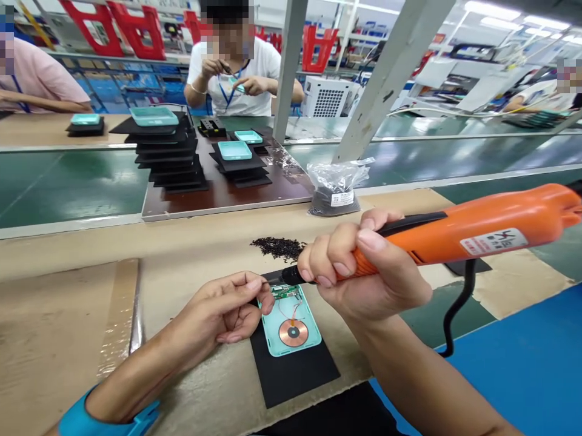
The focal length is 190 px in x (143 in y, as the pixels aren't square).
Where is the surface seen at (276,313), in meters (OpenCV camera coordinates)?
(-0.022, 0.188, 0.278)

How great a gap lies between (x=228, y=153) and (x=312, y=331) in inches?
19.74

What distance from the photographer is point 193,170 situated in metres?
0.414

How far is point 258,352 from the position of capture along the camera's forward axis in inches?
9.55

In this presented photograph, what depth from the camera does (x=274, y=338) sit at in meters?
0.252

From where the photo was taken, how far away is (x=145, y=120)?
0.334 m

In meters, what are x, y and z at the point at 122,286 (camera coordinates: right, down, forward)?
(-0.260, 0.140, 0.281)

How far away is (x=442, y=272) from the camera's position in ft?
1.286

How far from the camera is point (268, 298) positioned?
23.5 cm

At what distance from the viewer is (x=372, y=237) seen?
0.414 feet

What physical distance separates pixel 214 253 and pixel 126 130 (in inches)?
12.43

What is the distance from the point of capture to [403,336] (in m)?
0.175

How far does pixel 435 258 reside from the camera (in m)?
0.131

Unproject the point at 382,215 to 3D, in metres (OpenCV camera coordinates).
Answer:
(0.069, -0.002, 0.147)
